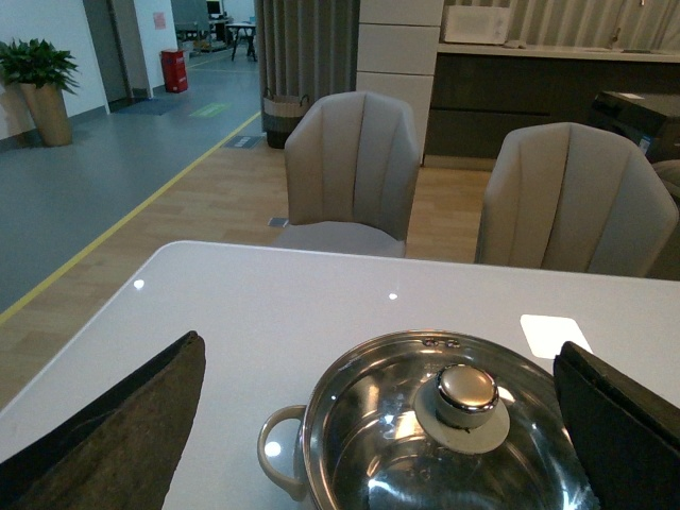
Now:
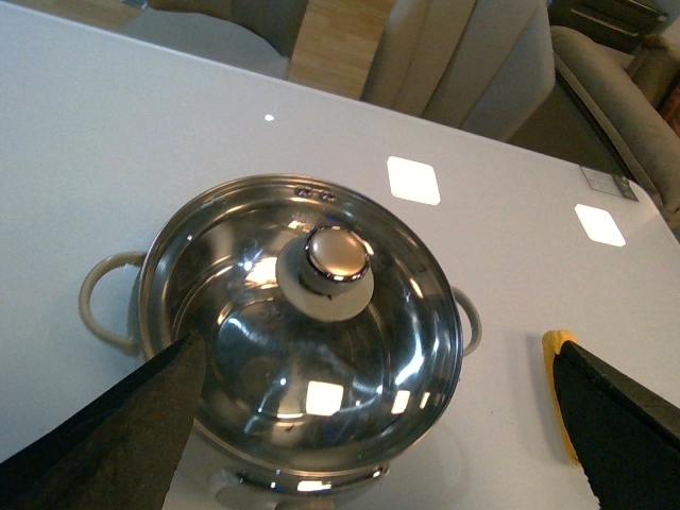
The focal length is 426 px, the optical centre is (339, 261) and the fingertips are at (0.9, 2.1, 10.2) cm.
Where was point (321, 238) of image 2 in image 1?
[450, 375]
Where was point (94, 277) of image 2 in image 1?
[268, 427]
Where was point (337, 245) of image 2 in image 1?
[465, 379]
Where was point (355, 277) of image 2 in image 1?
[487, 407]
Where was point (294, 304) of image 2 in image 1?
[435, 438]
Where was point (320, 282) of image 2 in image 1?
[455, 414]
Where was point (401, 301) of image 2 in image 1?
[540, 436]
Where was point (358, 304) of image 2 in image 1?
[496, 436]
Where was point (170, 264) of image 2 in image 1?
[324, 416]
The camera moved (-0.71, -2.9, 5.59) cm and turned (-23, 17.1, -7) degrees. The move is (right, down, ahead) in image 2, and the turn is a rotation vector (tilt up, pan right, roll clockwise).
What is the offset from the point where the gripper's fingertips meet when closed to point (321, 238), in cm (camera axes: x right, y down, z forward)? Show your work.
In image 1: (450, 375)
Lens distortion: small
Corrected for the turn = (450, 375) rotated by (23, -17.1, 7) degrees = (314, 204)
Disparity in y = 204 − 238 = -34 px
Pixels from centre = 204 − 261 = -57 px
Depth = (focal length × move down − pixels from centre × move ahead) ÷ disparity = (426 × (-2.9) − (-57) × 5.59) ÷ (-34) = (-1235.4 − (-318.63)) ÷ (-34) = -916.77 ÷ (-34) = 27.0 cm
Right of the camera = (x − centre x) × depth ÷ focal length = (321 − 339) × 27.0 ÷ 426 = -1.1 cm
Down from the camera = (y − centre y) × depth ÷ focal length = (238 − 261) × 27.0 ÷ 426 = -1.5 cm
Offset = (right, down, depth) − fingertips = (-1.1, -1.5, 27.0) − (0.9, 2.1, 10.2) = (-2.0, -3.6, 16.8) cm
Between the fingers? no
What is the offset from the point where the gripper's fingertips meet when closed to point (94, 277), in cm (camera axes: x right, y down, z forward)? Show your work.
In image 1: (268, 427)
Lens distortion: small
Corrected for the turn = (268, 427) rotated by (23, -17.1, 7) degrees = (124, 237)
Disparity in y = 237 − 277 = -40 px
Pixels from centre = 237 − 261 = -24 px
Depth = (focal length × move down − pixels from centre × move ahead) ÷ disparity = (426 × (-2.9) − (-24) × 5.59) ÷ (-40) = (-1235.4 − (-134.16)) ÷ (-40) = -1101.24 ÷ (-40) = 27.5 cm
Right of the camera ≈ -16.0 cm
Down from the camera ≈ 1.1 cm
Offset = (right, down, depth) − fingertips = (-16.0, 1.1, 27.5) − (0.9, 2.1, 10.2) = (-16.9, -1.0, 17.3) cm
Between the fingers? no
